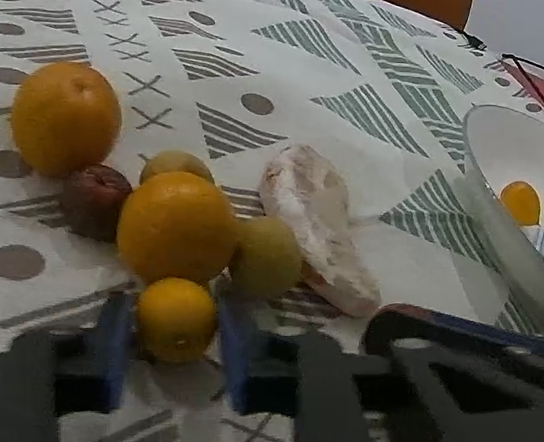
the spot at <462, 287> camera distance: 25.1 centimeters
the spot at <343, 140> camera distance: 29.5 centimeters
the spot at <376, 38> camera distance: 44.6 centimeters
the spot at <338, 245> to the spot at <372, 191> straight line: 7.0 centimeters
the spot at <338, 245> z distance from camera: 21.2 centimeters
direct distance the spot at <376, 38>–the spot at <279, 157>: 26.1 centimeters
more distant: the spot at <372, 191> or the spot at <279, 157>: the spot at <372, 191>
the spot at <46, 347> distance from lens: 9.0 centimeters
